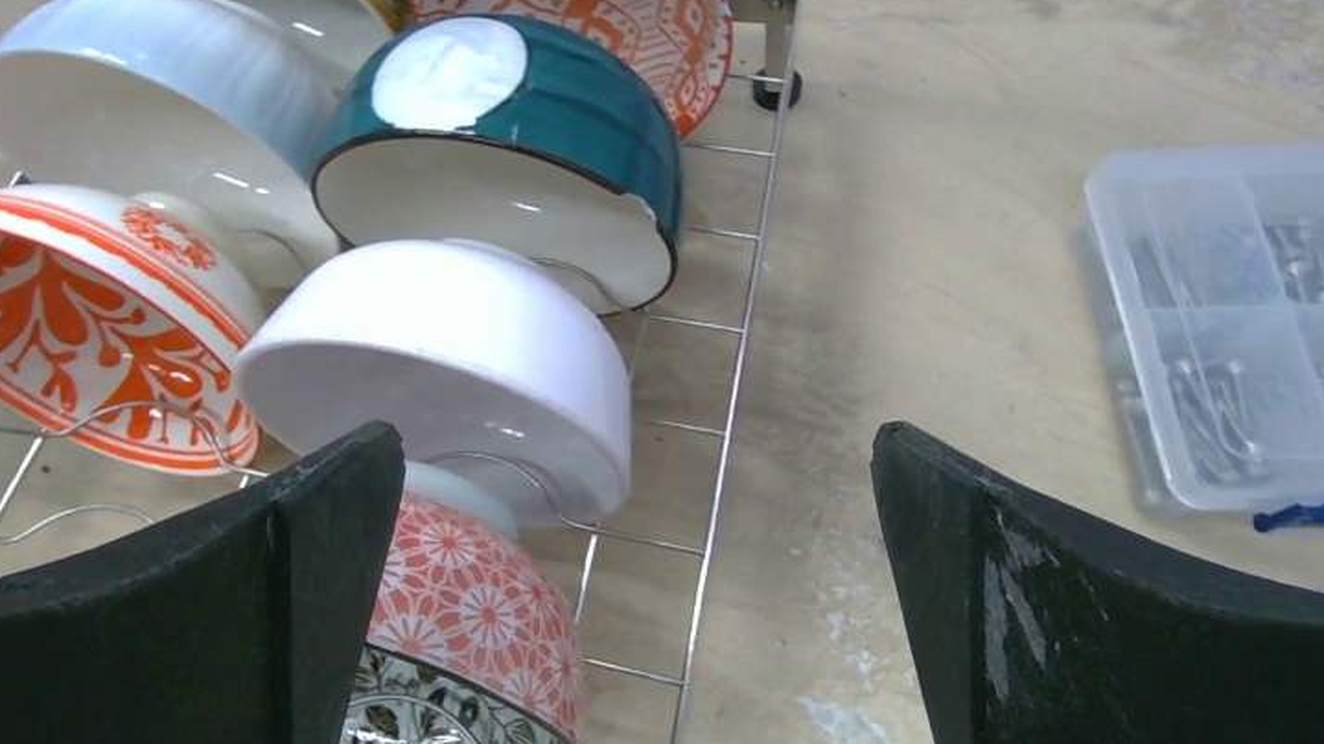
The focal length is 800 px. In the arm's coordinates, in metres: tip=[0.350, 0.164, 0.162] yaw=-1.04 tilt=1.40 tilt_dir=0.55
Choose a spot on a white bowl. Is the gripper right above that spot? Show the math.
White bowl: pixel (431, 339)
Going straight down, the gripper lands at: (704, 601)
Offset right in the image ≈ -0.052 m
Offset up in the image ≈ 0.034 m
Image right, in the arm's axes = (cos(yaw), sin(yaw)) = (cos(-1.04), sin(-1.04)) = (0.506, -0.862)
Image up, in the arm's axes = (-sin(yaw), cos(yaw)) = (0.862, 0.506)
Move = offset right · image right + offset up · image up = -0.052 · (0.506, -0.862) + 0.034 · (0.862, 0.506) = (0.003, 0.062) m
New position = tip + move = (0.350, 0.164) + (0.003, 0.062) = (0.353, 0.226) m
Distance to move = √(0.003² + 0.062²) = 0.062 m
Lined up (within 0.02 m)? 0.062 ≥ 0.02, so no
